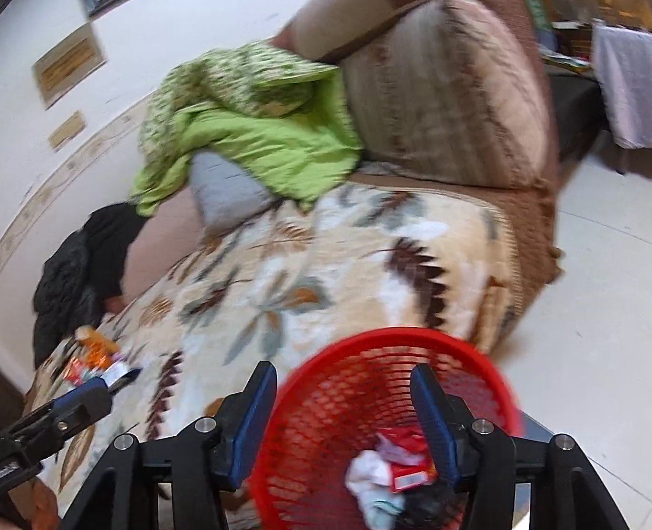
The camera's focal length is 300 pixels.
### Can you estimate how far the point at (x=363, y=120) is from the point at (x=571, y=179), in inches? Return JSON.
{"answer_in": 43.8}

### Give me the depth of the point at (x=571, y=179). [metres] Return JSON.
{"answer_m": 0.979}

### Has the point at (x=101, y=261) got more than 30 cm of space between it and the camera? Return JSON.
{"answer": true}

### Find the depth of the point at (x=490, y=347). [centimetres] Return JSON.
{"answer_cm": 36.7}

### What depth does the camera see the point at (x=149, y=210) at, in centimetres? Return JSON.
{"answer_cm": 82.4}

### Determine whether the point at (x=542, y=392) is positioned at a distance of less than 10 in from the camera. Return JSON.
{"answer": false}

